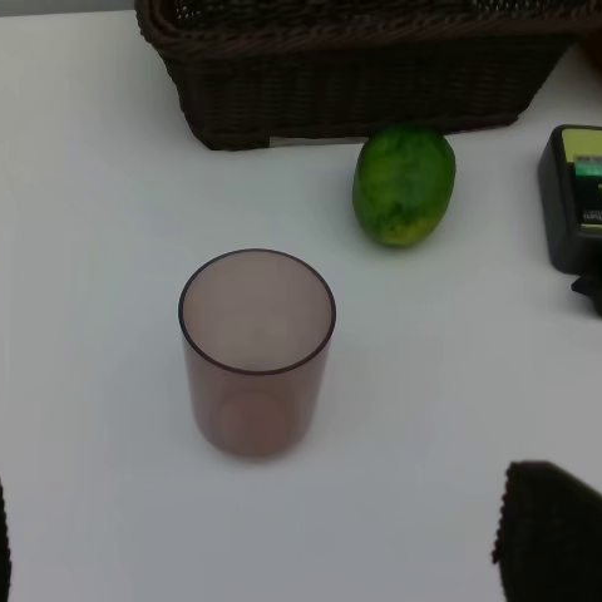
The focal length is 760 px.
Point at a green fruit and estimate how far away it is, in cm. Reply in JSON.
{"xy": [403, 184], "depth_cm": 44.8}
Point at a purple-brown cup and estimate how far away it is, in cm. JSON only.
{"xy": [258, 353], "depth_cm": 38.9}
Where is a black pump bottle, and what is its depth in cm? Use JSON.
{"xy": [588, 202], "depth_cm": 45.3}
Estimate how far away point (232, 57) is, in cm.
46.8
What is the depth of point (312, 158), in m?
0.541
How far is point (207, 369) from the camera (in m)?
0.333
